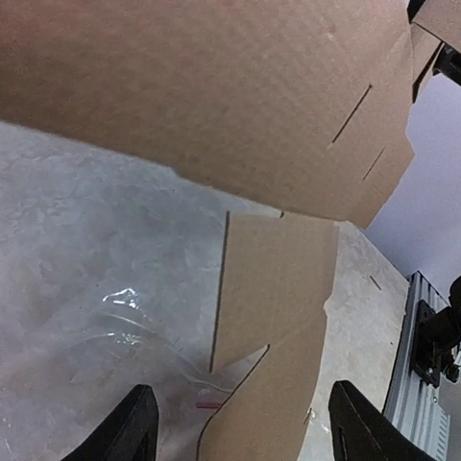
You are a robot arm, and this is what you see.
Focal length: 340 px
shift to point the gripper at the cardboard @ <279, 268> (centimetres; use signs: + is left and up): -1.7, 0.9
